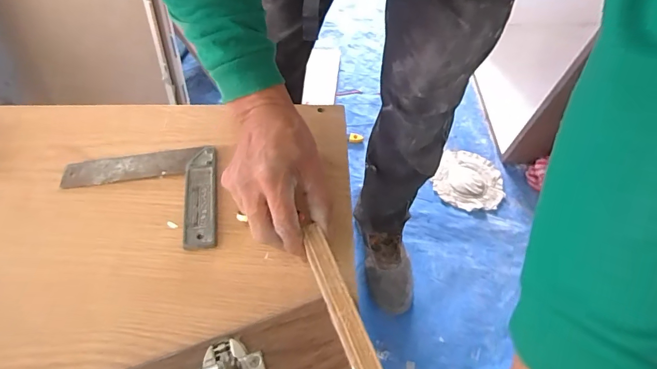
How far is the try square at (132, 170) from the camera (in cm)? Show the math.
Endpoints: (60, 183), (217, 184)
Physical size ≈ 17.8 cm
Apparent size = √((217 - 60)² + (184 - 183)²) = 157 px
Focal length ≈ 380 px
Distance = focal length · physical size / apparent size = 380 · 17.8 / 157 = 43.1 cm
